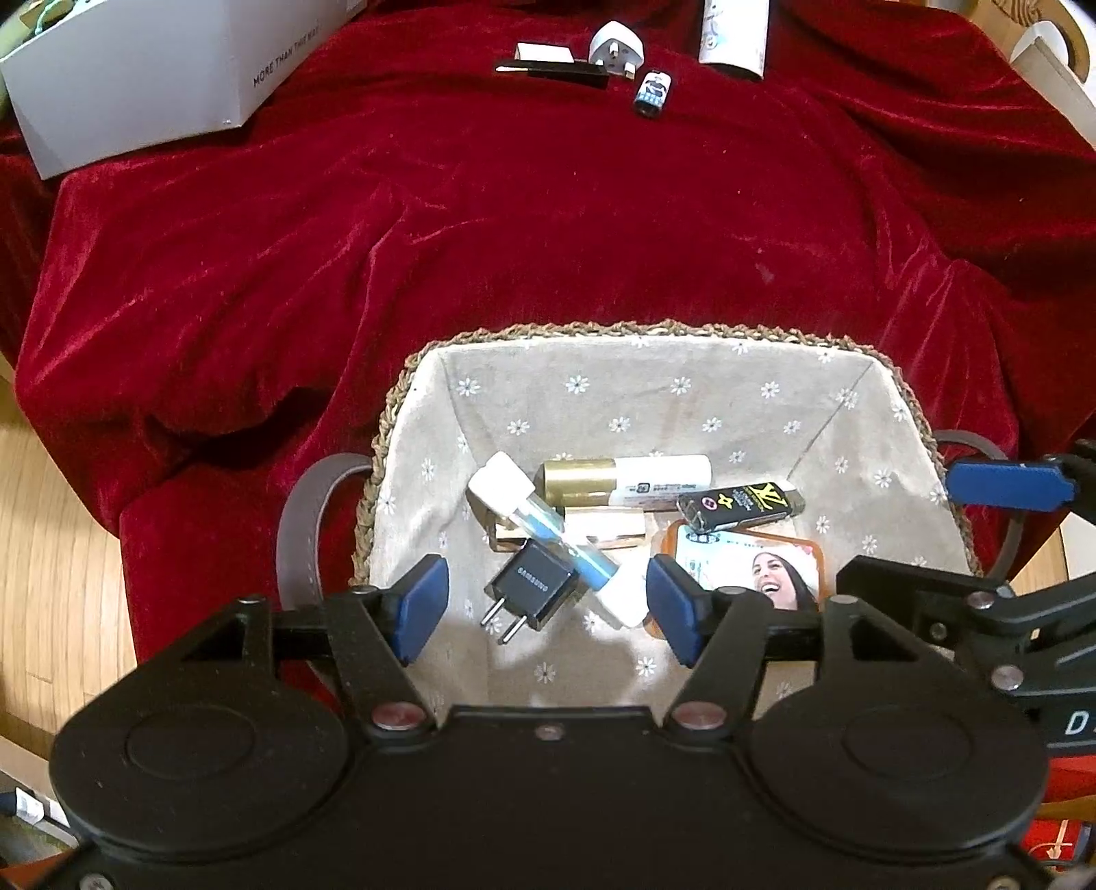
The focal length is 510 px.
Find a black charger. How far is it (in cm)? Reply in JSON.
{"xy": [533, 587], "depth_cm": 20.9}
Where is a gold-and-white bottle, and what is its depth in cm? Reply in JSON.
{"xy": [624, 481], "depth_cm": 23.7}
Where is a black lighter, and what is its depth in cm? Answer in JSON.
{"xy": [740, 505], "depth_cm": 23.6}
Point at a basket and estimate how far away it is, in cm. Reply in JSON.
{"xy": [384, 439], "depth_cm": 17.2}
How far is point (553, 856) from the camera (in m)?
0.04
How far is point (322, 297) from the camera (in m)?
0.19
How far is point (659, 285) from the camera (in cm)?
21.6
